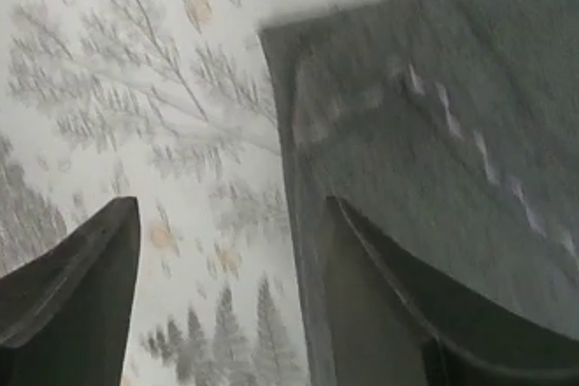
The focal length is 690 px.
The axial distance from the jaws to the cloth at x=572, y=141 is 0.06 metres.
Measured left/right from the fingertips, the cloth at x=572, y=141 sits 0.11 metres to the right.
